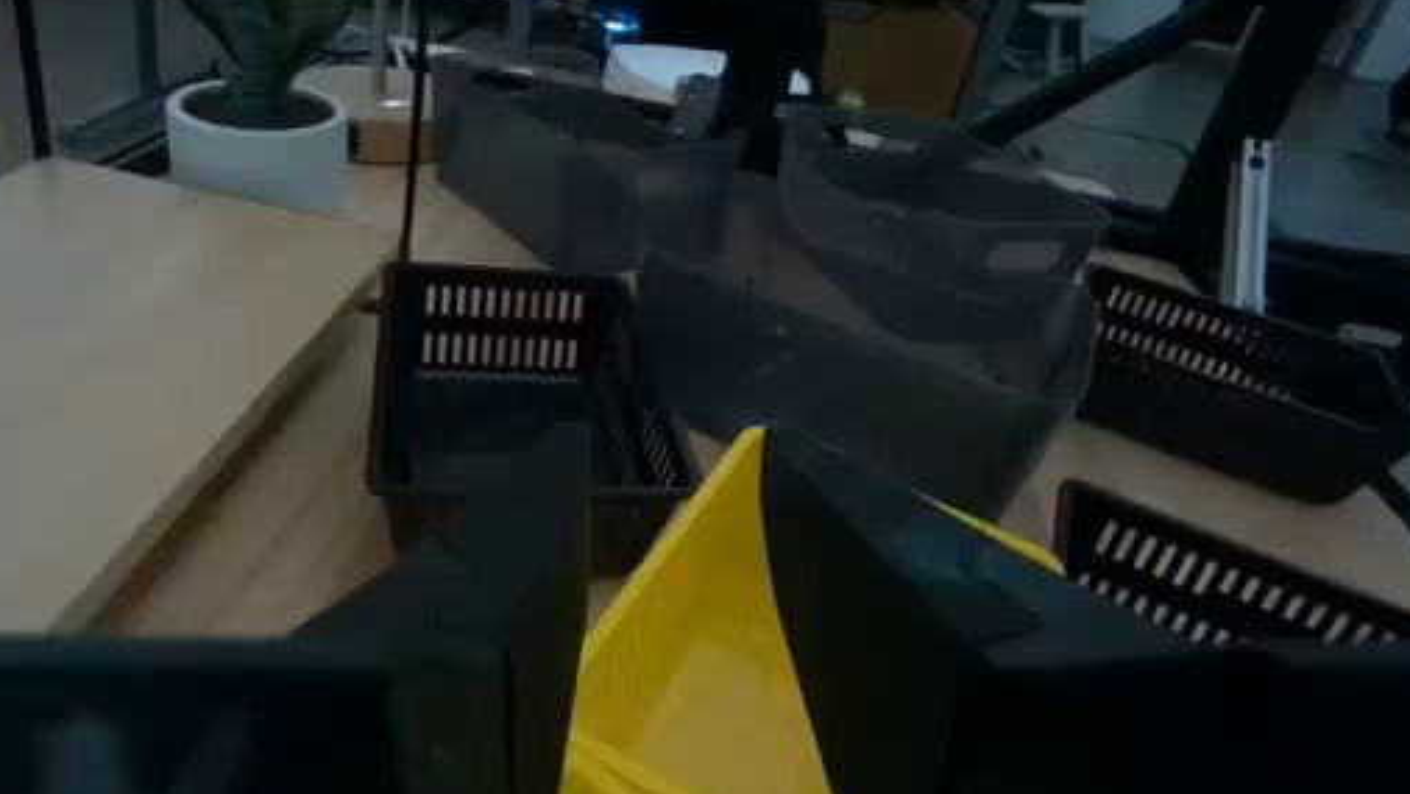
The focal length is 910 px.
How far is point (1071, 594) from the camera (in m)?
0.066
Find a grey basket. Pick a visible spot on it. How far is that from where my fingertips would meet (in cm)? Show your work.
Where the fingertips would meet: pixel (690, 473), depth ≈ 11.0 cm
Grey basket: pixel (776, 346), depth ≈ 39.7 cm
Ahead = object depth - fingertip depth = 39.7 - 11.0 = 28.7 cm
Right of the fingertips ≈ 6.4 cm
Down from the fingertips ≈ -0.6 cm
Straight-line distance = sqrt(ahead^2 + right^2 + down^2) = sqrt(28.7^2 + 6.4^2 + (-0.6)^2) = 29.4 cm
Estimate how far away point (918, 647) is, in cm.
6.7
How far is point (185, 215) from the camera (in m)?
0.464
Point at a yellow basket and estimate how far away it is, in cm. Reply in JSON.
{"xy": [689, 739], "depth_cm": 28.7}
